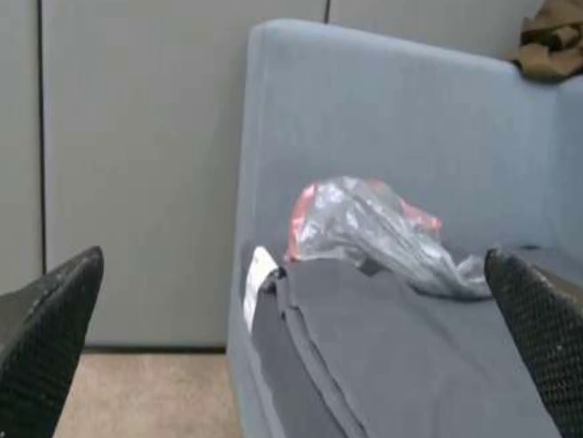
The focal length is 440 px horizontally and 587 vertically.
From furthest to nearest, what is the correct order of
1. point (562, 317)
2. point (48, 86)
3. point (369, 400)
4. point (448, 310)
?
point (48, 86) → point (448, 310) → point (369, 400) → point (562, 317)

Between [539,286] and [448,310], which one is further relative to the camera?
[448,310]

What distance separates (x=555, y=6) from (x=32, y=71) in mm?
1124

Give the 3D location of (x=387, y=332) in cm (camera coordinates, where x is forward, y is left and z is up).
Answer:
(51.5, -11.0, -10.0)

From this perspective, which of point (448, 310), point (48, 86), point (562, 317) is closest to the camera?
point (562, 317)

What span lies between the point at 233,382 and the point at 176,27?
584mm

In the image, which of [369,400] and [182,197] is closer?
[369,400]

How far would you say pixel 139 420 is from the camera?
33.22 inches

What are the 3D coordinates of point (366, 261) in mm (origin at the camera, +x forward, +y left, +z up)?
(681, -114, -50)

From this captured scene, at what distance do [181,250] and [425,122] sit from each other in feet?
1.93

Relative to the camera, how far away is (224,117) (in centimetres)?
99.2

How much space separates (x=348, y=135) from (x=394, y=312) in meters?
0.40

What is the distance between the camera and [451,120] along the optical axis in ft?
3.15

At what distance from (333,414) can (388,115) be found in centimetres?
62.4

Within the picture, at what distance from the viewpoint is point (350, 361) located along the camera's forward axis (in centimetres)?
45.1

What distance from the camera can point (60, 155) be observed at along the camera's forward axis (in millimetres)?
907

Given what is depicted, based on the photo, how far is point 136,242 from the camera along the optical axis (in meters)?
1.00

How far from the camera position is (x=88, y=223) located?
0.96 m

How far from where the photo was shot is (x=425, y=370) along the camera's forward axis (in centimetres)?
45.7

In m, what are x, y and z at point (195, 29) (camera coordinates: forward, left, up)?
(0.928, 0.201, 0.297)

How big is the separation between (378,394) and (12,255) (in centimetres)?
87.7

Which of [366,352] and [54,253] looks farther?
[54,253]

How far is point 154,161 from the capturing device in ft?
3.18
